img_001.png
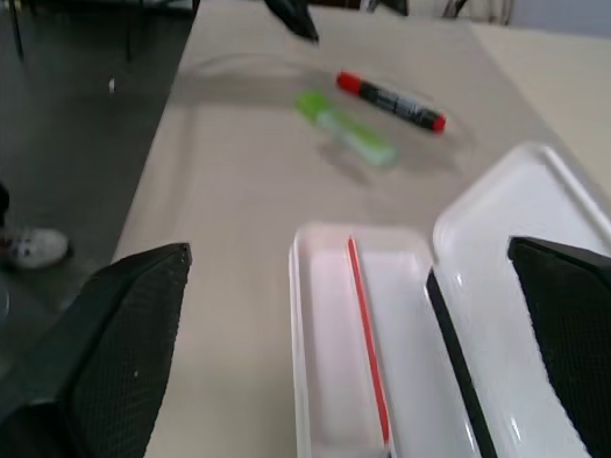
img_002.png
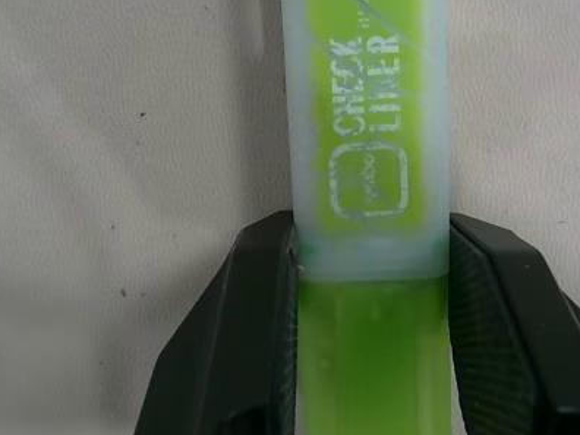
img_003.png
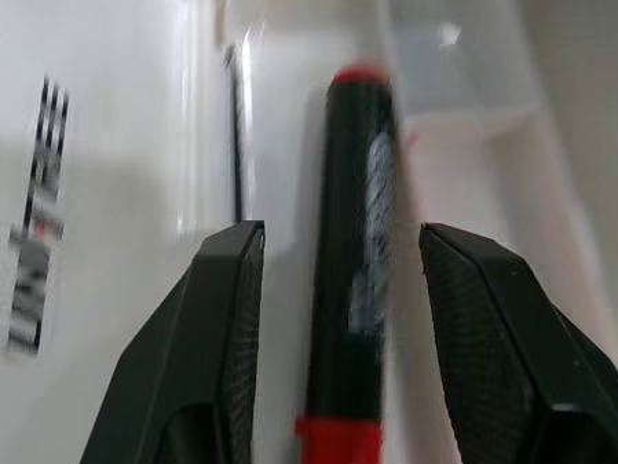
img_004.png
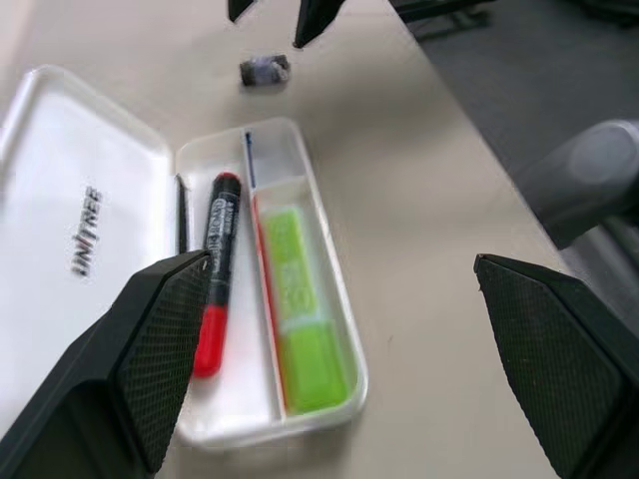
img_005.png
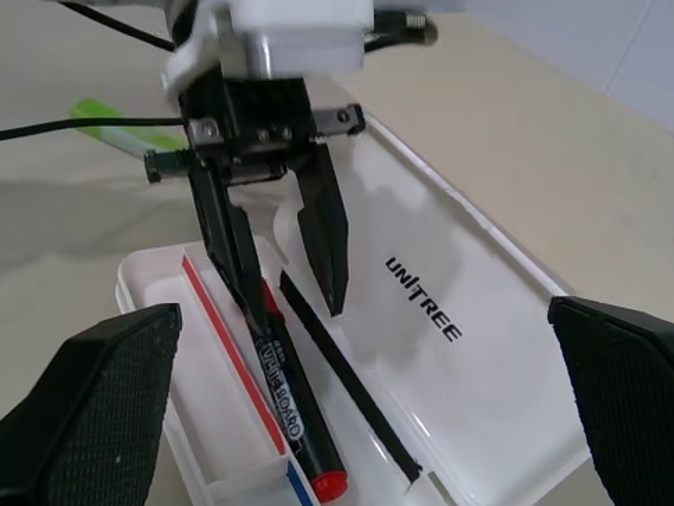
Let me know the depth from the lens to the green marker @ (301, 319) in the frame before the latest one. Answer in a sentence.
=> From where the picture was taken, the green marker @ (301, 319) in the frame before the latest one is about 0.200 m away.
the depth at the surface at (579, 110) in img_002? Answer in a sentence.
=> The surface at (579, 110) in img_002 appears at a camera distance of 0.096 m.
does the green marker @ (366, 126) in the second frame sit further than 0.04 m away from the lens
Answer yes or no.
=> yes
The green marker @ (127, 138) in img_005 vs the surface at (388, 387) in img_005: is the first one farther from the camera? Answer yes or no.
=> yes
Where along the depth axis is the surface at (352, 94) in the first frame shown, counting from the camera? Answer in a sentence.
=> The surface at (352, 94) in the first frame shown sits 0.484 m from the camera.
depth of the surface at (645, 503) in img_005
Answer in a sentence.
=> The surface at (645, 503) in img_005 is at a depth of 0.072 m.
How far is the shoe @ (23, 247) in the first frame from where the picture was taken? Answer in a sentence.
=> Measured from the camera, the shoe @ (23, 247) in the first frame is 1.040 m away.
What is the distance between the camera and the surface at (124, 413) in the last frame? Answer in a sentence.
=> Measured from the camera, the surface at (124, 413) in the last frame is 0.073 m away.
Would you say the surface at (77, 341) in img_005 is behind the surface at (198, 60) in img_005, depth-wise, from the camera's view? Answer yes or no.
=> no
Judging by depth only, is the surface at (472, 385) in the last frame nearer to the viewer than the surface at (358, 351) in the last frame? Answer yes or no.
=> yes
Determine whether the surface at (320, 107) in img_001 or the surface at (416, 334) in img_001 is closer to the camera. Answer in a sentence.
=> Looking at the surface at (320, 107) in img_001 and the surface at (416, 334) in img_001, the camera sits closer to the surface at (416, 334) in img_001.
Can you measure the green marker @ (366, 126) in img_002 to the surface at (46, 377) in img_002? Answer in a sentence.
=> The distance separating the green marker @ (366, 126) in img_002 and the surface at (46, 377) in img_002 is roughly 0.086 m.
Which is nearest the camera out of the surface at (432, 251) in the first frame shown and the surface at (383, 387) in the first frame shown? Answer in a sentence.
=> Measured from the camera, the closer of the surface at (432, 251) in the first frame shown and the surface at (383, 387) in the first frame shown is the surface at (383, 387) in the first frame shown.
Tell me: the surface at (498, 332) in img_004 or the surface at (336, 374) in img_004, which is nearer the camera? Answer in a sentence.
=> Of the surface at (498, 332) in img_004 and the surface at (336, 374) in img_004, the camera is closer to the surface at (498, 332) in img_004.
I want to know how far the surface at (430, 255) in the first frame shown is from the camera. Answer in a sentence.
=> The depth of the surface at (430, 255) in the first frame shown is 0.314 m.
